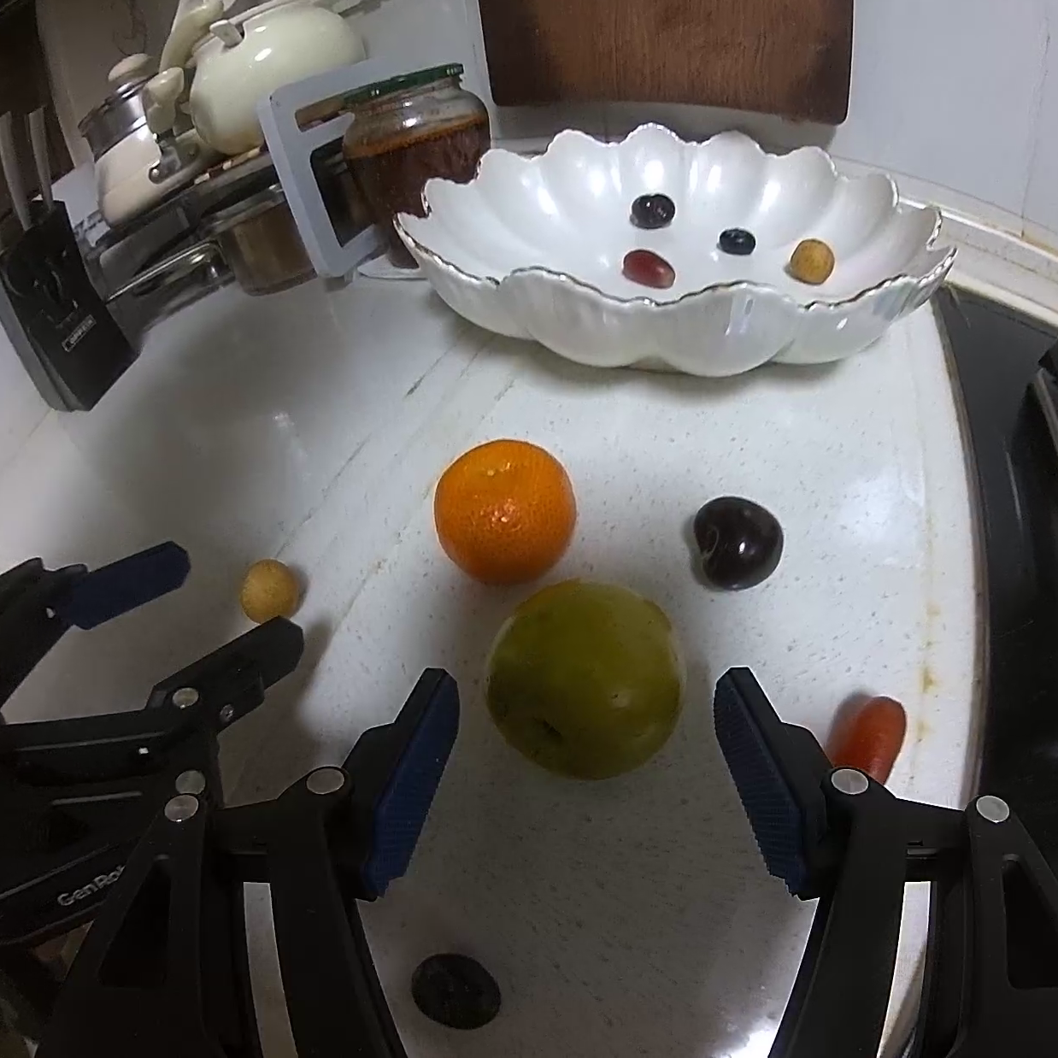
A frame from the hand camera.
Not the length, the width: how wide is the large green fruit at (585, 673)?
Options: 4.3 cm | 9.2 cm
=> 4.3 cm
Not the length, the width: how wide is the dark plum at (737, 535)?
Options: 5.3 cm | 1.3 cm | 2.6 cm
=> 2.6 cm
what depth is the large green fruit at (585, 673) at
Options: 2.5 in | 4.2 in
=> 4.2 in
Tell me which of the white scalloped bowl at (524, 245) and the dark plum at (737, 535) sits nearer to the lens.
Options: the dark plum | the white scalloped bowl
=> the dark plum
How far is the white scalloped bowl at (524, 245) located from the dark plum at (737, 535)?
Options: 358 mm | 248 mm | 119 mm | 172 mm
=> 248 mm
